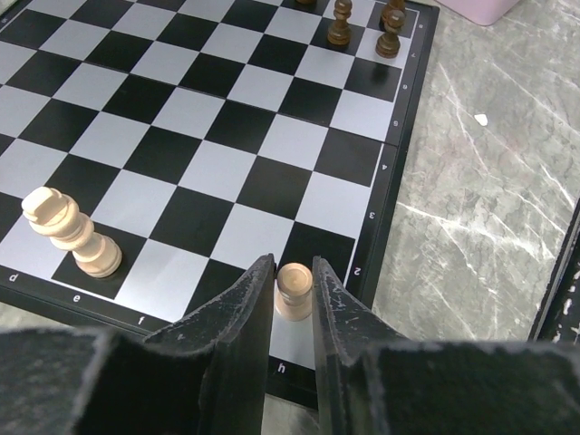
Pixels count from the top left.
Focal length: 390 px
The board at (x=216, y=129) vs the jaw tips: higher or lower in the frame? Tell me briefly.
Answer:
The board at (x=216, y=129) is higher in the frame.
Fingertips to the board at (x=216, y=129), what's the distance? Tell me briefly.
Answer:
My estimate: 10.9 cm.
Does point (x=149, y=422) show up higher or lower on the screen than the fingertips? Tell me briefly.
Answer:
In the image, point (x=149, y=422) appears lower than the fingertips.
